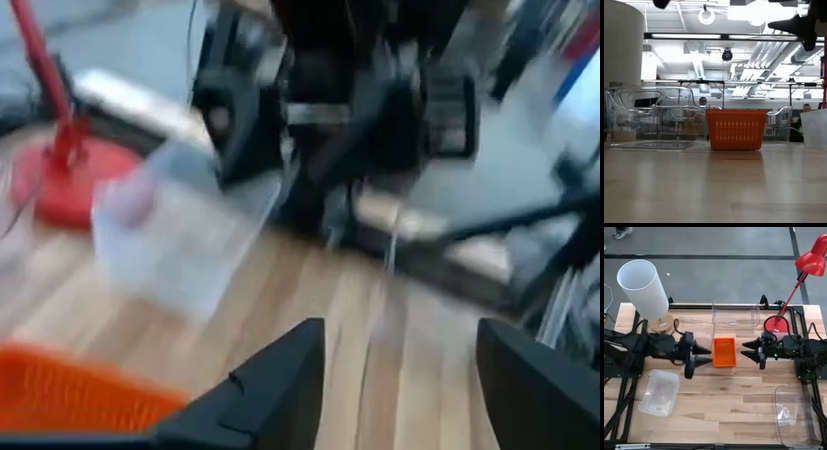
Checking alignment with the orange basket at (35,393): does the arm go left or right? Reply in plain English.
Easy: left.
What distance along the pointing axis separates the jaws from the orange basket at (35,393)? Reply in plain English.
It's 19.2 centimetres.
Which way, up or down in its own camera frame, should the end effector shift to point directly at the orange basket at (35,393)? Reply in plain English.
Go down.
